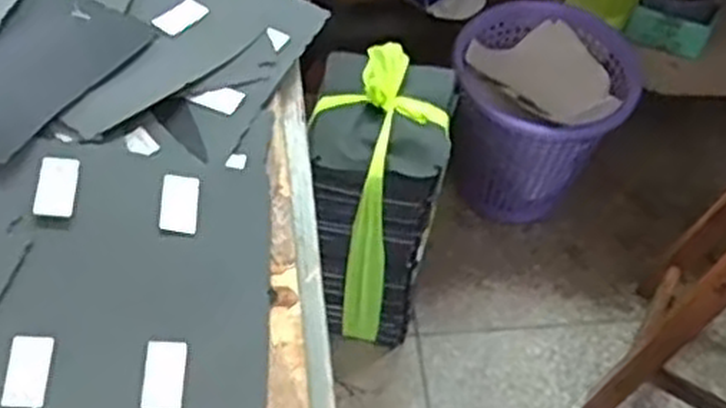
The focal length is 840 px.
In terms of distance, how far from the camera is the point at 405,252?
113.4cm

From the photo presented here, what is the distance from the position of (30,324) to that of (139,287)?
2.30 inches

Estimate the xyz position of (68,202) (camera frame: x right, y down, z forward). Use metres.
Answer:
(-0.164, -0.001, 0.457)

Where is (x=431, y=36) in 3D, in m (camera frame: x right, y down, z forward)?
(0.126, -0.308, 1.560)

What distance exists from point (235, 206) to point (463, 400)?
2.941ft

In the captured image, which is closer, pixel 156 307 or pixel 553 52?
pixel 156 307

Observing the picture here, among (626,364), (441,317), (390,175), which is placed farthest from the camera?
(441,317)

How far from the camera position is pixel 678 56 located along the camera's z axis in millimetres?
1512

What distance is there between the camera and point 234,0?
61.2cm

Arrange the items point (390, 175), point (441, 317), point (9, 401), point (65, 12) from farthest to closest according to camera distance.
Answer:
point (441, 317) > point (390, 175) > point (65, 12) > point (9, 401)

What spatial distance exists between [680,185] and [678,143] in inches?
4.34

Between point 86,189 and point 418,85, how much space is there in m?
0.710

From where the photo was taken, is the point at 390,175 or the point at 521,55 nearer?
the point at 390,175

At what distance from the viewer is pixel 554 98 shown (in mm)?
1395

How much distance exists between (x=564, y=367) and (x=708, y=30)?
639 millimetres

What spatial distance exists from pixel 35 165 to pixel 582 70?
113.2 cm

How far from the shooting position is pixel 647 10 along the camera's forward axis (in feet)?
4.986

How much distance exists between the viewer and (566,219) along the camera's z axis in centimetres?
149.4

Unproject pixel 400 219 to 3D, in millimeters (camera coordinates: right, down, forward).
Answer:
(47, 20, 1074)

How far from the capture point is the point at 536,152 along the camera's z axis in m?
1.351

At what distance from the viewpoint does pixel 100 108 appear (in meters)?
0.509

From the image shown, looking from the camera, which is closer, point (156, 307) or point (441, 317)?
point (156, 307)

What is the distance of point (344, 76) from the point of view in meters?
1.116
